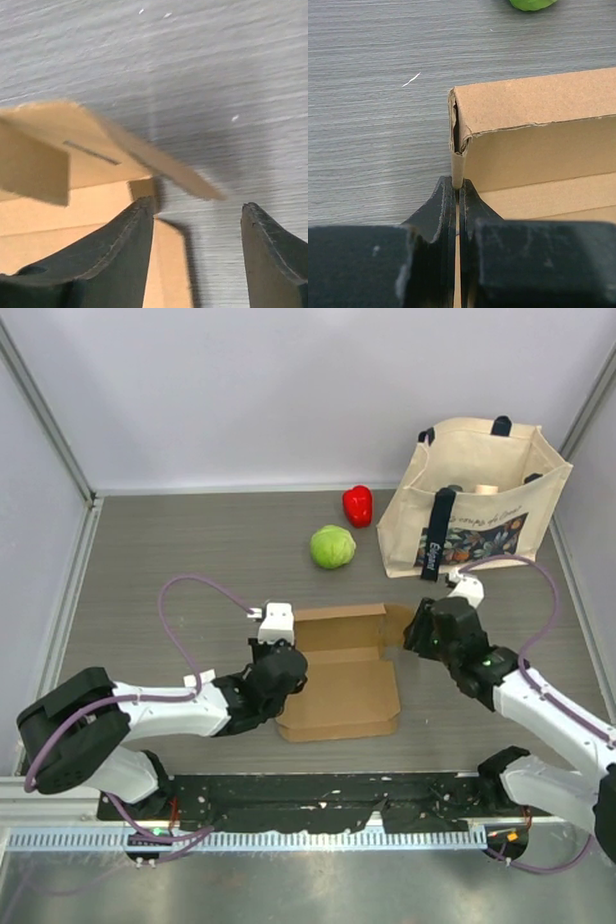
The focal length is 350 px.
Q1. left or right of the jaws: the box at x=4, y=153
A1. left

Q2. depth from camera for the box at x=4, y=153
Spell it out.
A2. thirteen centimetres

